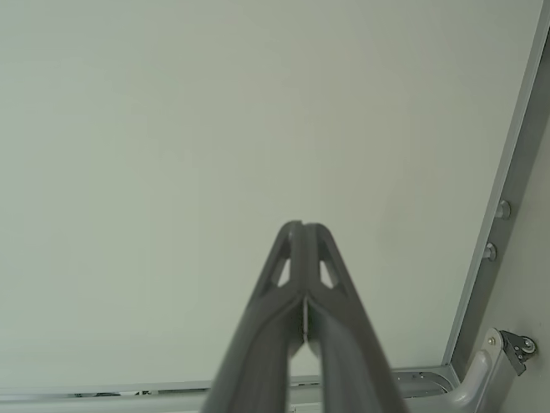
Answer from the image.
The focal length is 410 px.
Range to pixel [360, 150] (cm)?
It's roughly 66.1 cm from the lens.
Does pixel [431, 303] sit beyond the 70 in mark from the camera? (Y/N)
N
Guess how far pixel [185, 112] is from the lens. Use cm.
The depth is 62.5 cm.
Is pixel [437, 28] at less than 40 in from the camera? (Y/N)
Y
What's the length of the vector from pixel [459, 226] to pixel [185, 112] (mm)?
520 mm
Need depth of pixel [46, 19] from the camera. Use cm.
55.5 cm from the camera.
